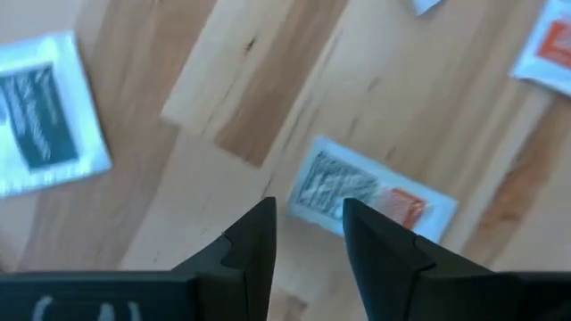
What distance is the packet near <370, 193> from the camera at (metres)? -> 0.119 m or so.
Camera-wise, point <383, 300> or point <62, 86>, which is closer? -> point <383, 300>
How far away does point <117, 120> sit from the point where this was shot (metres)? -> Around 0.114 m.
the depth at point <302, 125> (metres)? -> That's 0.117 m.
